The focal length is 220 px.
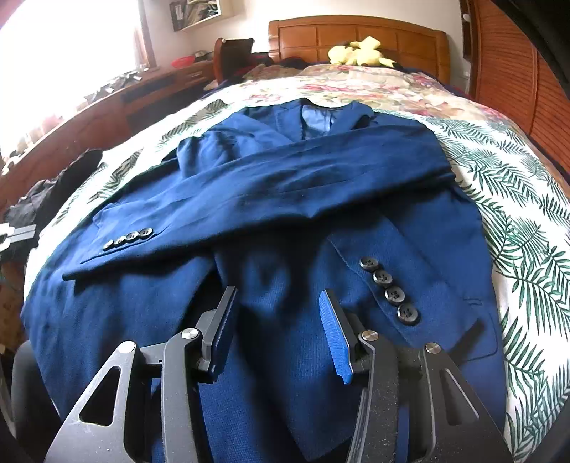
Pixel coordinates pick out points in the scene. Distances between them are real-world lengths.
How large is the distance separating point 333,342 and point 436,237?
0.448 ft

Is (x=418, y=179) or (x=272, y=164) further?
(x=272, y=164)

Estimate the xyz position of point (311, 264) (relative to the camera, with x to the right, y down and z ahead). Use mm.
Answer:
(21, 19, 145)

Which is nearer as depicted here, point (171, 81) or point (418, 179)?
point (418, 179)

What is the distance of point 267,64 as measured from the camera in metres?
1.27

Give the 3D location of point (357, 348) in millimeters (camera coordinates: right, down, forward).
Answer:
(30, 42, 71)

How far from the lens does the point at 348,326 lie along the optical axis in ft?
0.27

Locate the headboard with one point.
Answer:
(356,36)

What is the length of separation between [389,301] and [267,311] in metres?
0.07

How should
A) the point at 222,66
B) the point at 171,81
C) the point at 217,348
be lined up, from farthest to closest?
1. the point at 171,81
2. the point at 222,66
3. the point at 217,348

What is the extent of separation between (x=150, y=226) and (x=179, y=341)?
0.14 metres

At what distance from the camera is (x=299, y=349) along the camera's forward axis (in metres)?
0.10

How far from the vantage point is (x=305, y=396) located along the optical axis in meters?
0.09

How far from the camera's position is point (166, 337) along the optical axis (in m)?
0.10

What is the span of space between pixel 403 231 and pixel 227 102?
81.6 centimetres

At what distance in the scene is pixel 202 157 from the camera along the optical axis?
289 mm

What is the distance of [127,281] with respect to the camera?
0.12m

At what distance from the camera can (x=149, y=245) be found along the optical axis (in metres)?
0.14
